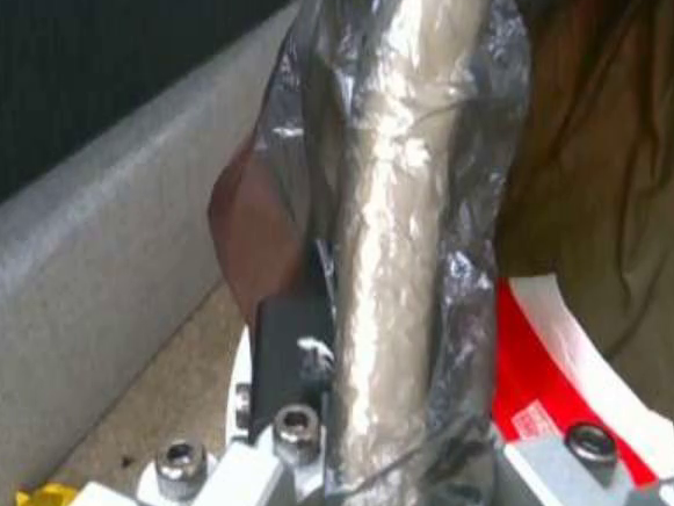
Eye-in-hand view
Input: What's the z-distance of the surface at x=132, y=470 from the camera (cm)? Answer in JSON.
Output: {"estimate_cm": 40.6}
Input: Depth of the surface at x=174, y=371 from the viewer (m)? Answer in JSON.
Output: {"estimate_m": 0.442}
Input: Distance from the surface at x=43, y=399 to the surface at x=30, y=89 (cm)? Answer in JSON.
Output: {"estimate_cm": 15.9}
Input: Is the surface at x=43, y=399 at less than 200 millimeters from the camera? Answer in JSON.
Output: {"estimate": false}
